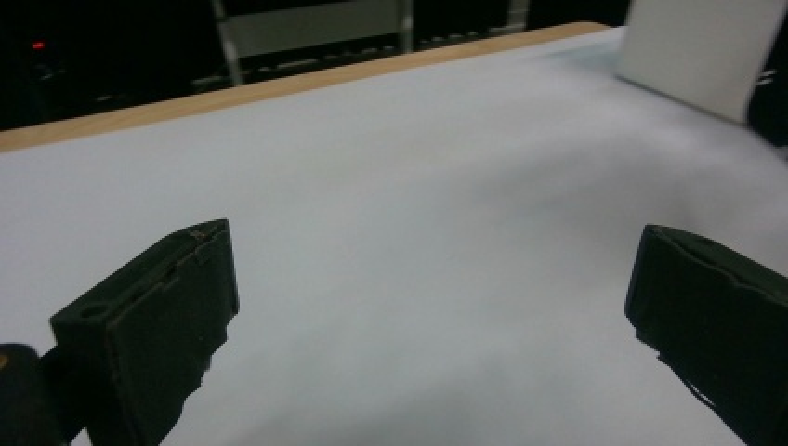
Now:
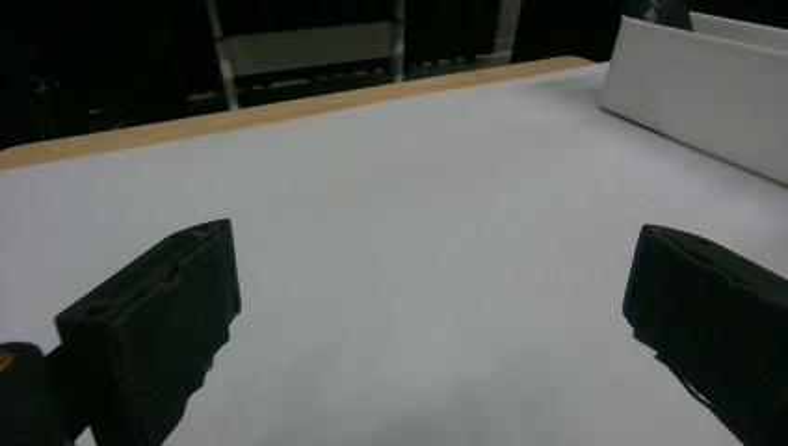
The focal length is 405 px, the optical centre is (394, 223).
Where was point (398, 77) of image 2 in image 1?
[406, 52]
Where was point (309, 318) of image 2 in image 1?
[282, 315]
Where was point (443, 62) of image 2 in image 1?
[454, 36]
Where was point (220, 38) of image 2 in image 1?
[222, 18]
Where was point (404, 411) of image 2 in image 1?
[380, 421]
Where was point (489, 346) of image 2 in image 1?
[481, 345]
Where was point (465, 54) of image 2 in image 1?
[477, 28]
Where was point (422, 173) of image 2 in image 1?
[416, 152]
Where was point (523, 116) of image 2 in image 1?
[529, 87]
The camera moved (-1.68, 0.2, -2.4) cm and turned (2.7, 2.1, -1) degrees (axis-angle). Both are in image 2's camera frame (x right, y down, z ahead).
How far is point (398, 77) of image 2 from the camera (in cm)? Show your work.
Same point in image 1: (406, 52)
Lens distortion: small
Without the rotation = (406, 52) rotated by (-2.7, -2.1, 1) degrees = (394, 74)
Parallax in x = 394 − 398 = -4 px, too small to triangulate
Depth ≈ 191.3 cm
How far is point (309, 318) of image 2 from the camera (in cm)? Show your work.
Same point in image 1: (282, 315)
Lens distortion: small
Without the rotation = (282, 315) rotated by (-2.7, -2.1, 1) degrees = (263, 334)
Parallax in x = 263 − 309 = -46 px
Pixels from centre = 263 − 394 = -131 px
Depth = (focal length × move right − pixels from centre × move ahead) / parallax = (405 × (-1.68) − (-131) × (-2.4)) / (-46) = (-680.4 − 314.4) / (-46) = -994.8 / (-46) = 21.6 cm
